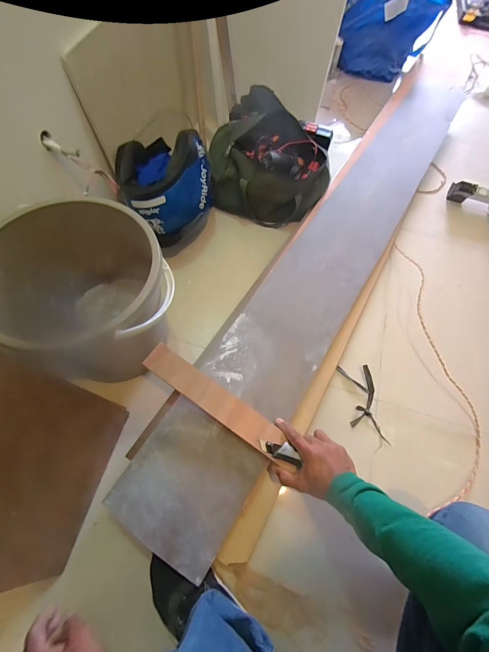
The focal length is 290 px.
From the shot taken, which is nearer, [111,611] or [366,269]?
[111,611]

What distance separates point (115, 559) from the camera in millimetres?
591

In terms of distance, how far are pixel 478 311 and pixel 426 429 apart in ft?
1.336

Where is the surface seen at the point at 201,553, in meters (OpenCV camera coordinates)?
(-0.074, 0.390, 0.502)

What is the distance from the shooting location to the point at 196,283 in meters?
0.813

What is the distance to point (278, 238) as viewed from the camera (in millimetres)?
919

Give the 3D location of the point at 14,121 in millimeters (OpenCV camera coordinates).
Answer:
(-495, -441, 632)

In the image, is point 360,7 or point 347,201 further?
point 360,7

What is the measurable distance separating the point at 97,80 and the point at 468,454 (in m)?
1.186

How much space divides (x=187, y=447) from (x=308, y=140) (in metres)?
0.847

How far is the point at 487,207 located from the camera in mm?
1004

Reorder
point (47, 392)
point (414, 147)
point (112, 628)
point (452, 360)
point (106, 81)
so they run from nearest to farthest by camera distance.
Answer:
point (47, 392) < point (112, 628) < point (106, 81) < point (452, 360) < point (414, 147)

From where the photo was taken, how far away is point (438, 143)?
3.465ft

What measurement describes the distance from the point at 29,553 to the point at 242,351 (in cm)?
49.7

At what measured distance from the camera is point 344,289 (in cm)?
73.7

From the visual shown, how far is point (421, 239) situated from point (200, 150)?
0.739 meters

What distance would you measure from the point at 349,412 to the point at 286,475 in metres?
0.241

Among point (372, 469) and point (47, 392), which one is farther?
point (372, 469)

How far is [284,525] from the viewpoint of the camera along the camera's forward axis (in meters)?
0.635

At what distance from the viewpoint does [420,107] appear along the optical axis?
44.97 inches

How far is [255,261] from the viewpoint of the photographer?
888 millimetres

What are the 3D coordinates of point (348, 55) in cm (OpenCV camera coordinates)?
(46.3, -120.5, 130.6)

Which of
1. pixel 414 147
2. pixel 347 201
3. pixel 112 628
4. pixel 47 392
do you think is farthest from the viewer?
pixel 414 147
